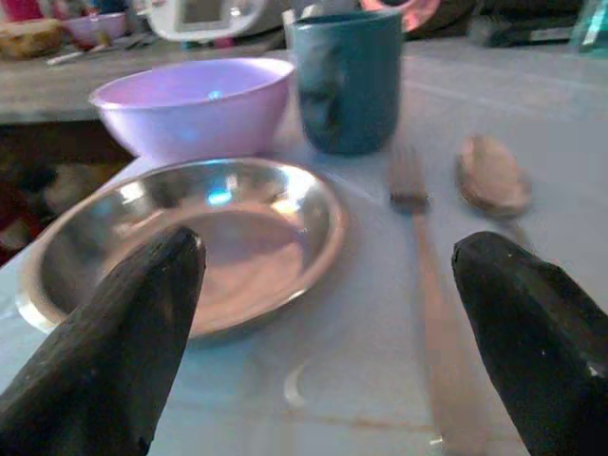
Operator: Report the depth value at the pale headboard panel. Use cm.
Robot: no pale headboard panel in this image
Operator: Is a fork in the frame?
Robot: yes
